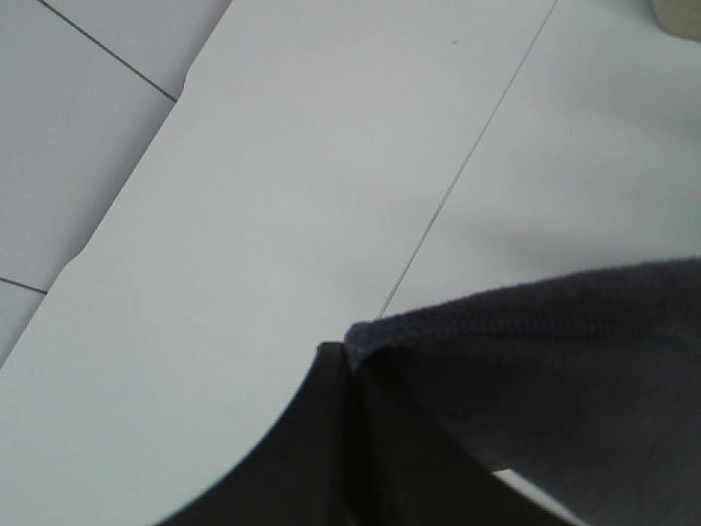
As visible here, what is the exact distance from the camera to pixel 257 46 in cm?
87.0

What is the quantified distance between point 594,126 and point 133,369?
24.77 inches

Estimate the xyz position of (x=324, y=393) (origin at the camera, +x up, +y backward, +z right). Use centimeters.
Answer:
(-2.6, -9.2, -0.4)

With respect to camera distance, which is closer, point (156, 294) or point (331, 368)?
point (331, 368)

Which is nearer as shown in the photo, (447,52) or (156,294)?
(447,52)

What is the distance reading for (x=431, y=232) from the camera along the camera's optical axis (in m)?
0.564

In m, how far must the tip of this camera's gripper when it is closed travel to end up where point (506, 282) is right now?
0.407

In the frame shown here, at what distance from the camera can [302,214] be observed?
0.673 m

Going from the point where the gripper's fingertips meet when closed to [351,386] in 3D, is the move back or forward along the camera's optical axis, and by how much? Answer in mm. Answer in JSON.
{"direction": "back", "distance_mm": 20}

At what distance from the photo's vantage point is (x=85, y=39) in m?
0.848

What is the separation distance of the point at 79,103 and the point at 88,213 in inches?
7.18

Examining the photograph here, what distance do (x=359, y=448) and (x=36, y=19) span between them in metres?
0.900

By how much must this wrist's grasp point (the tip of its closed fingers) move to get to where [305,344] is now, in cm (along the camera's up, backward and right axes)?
(-8.4, -47.4, -4.8)

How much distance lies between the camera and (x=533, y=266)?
0.491 meters

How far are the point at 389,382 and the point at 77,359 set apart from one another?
0.830m

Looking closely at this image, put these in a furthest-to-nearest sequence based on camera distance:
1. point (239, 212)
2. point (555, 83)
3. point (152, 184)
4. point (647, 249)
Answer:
point (152, 184) → point (239, 212) → point (555, 83) → point (647, 249)

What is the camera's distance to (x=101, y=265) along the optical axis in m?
0.868

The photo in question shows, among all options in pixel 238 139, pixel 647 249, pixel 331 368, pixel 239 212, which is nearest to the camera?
pixel 331 368

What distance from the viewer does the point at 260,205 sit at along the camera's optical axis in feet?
2.364

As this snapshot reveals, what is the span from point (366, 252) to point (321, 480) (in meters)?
0.531

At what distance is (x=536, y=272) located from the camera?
1.603 feet

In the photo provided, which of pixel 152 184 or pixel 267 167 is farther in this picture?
pixel 152 184

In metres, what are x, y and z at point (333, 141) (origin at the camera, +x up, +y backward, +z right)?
(0.125, -0.694, -0.019)

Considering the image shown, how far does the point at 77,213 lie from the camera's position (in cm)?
91.4

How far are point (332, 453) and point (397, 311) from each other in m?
0.479

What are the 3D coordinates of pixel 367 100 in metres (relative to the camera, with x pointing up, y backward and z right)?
(0.177, -0.690, 0.024)

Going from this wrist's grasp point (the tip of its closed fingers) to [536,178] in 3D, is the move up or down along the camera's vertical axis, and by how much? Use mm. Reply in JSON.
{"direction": "up", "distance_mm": 91}
